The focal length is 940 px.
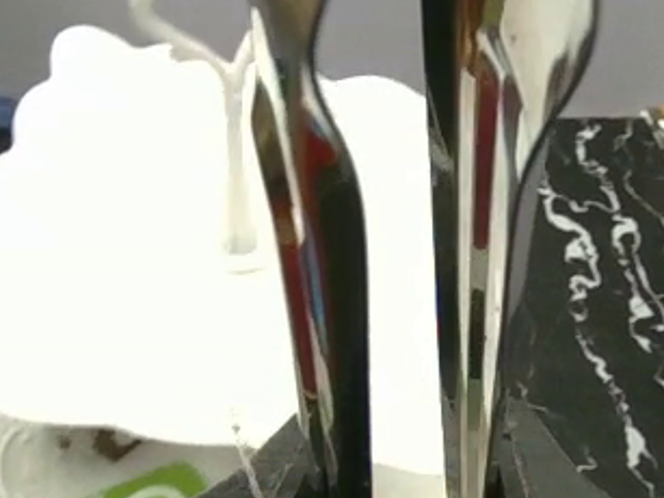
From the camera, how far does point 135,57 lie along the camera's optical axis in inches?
12.32

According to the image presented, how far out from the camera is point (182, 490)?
328 mm

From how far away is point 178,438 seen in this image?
9.17 inches

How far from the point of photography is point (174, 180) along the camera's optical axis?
0.933 ft

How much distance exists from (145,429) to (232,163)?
8.5 centimetres

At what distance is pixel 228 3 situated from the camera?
0.66m

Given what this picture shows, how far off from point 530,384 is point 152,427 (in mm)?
371

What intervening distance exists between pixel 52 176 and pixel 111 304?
1.84 inches

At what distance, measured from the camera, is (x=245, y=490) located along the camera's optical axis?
0.10m

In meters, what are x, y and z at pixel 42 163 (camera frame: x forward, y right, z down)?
(0.283, -0.081, -0.024)

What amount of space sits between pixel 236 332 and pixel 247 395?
0.02m

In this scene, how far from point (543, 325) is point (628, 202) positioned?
0.14 meters

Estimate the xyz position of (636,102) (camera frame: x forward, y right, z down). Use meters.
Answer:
(0.754, 0.251, -0.120)

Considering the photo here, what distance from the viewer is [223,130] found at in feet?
0.98

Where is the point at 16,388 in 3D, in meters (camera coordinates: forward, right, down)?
(0.239, -0.076, 0.035)

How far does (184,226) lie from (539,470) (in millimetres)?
185

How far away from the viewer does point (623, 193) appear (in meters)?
0.69

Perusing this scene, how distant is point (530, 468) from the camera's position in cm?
10.6
